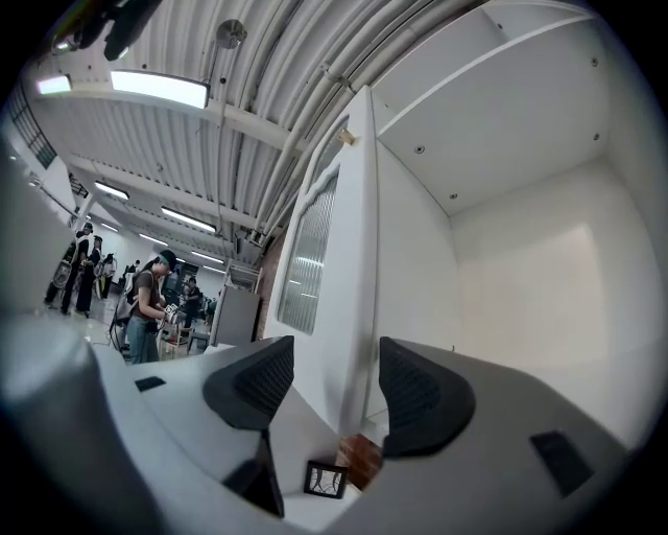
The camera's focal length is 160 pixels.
Estimate, in the real 3D scene, the distance from the spot at (261, 152) to the spot at (275, 259). Round it. Answer in a sentence. The distance from the spot at (261, 152) to the spot at (275, 259) is 146 cm.
How far back from the lens is the spot at (458, 176)? Round it. Answer in a sentence. Looking through the camera, the spot at (458, 176) is about 20 cm away.
is the spot at (261, 152) closer than 100 cm to the camera no
Answer this for the image: the spot at (275, 259) closer to the camera than the spot at (278, 386)? no
Say which is more distant from the camera: the spot at (396, 396) or the spot at (478, 243). Answer in a sentence. Comparing how far the spot at (396, 396) and the spot at (478, 243) are from the camera, the farther is the spot at (478, 243).
What is the distance between the camera and the spot at (225, 354)? Round it. Answer in a sentence. The spot at (225, 354) is at a depth of 6 cm.
